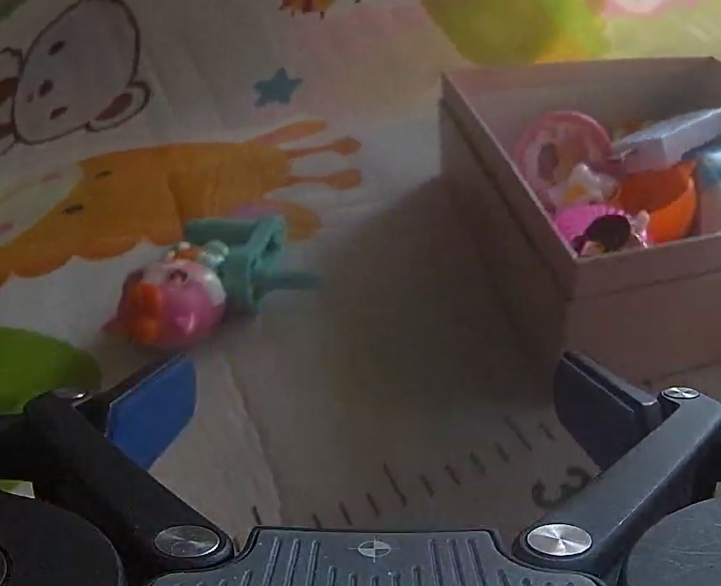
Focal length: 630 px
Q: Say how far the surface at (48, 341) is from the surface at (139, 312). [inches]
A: 3 inches.
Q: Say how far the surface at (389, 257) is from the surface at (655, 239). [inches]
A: 5 inches.
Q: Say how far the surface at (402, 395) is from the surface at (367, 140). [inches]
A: 9 inches.
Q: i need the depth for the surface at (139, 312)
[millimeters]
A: 254 millimeters.
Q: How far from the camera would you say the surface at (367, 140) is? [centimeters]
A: 44 centimeters.
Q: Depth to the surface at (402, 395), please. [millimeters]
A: 250 millimeters.
